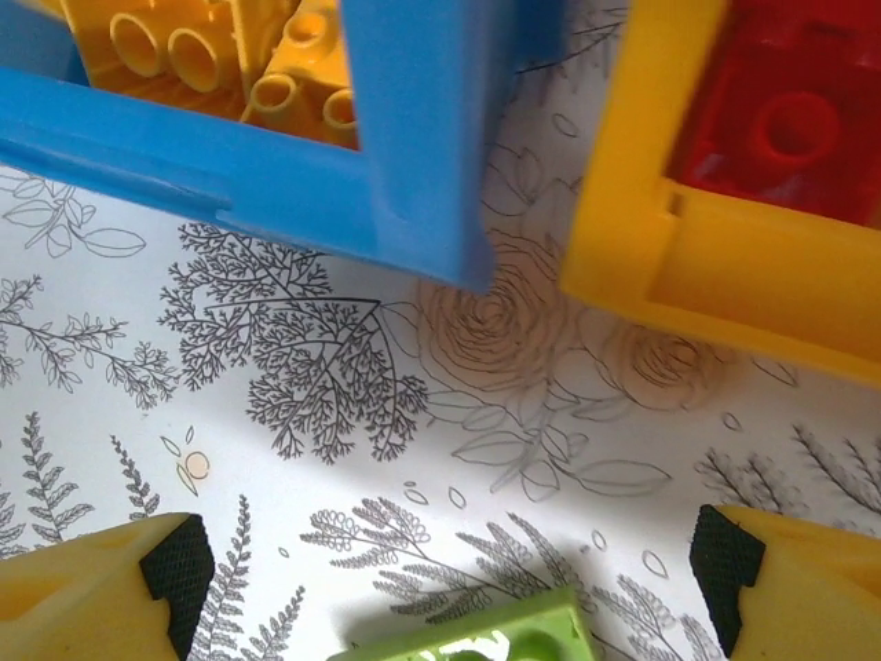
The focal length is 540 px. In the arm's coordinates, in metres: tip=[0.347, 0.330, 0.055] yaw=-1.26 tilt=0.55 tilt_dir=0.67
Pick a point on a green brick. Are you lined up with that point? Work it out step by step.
Green brick: at (540, 627)
Going straight down, the gripper lands at: (482, 487)
Error right in the picture: about 0.014 m
Error up in the picture: about -0.026 m
Picture right, in the arm's axes = (cos(yaw), sin(yaw)) = (cos(-1.26), sin(-1.26)) = (0.306, -0.952)
Picture up, in the arm's axes = (-sin(yaw), cos(yaw)) = (0.952, 0.306)
Move = error right * picture right + error up * picture up = 0.014 * (0.306, -0.952) + (-0.026) * (0.952, 0.306) = (-0.020, -0.021) m
Goal = tip + move = (0.347, 0.330) + (-0.020, -0.021) = (0.327, 0.309) m
Length of the move = sqrt((-0.020)^2 + (-0.021)^2) = 0.029 m
Lined up (within 0.02 m)? 0.029 >= 0.02, so no
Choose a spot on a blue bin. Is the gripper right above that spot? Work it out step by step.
Blue bin: at (435, 62)
Going straight down, the gripper lands at: (482, 487)
Error right in the picture: about 0.009 m (as if seen from straight overhead; perspective puts the point's pixel left of the landing spot)
Error up in the picture: about 0.057 m
Picture right, in the arm's axes = (cos(yaw), sin(yaw)) = (cos(-1.26), sin(-1.26)) = (0.306, -0.952)
Picture up, in the arm's axes = (-sin(yaw), cos(yaw)) = (0.952, 0.306)
Move = error right * picture right + error up * picture up = 0.009 * (0.306, -0.952) + 0.057 * (0.952, 0.306) = (0.057, 0.009) m
Goal = tip + move = (0.347, 0.330) + (0.057, 0.009) = (0.404, 0.339) m
Length of the move = sqrt(0.057^2 + 0.009^2) = 0.058 m
Lined up (within 0.02 m)? 0.058 >= 0.02, so no
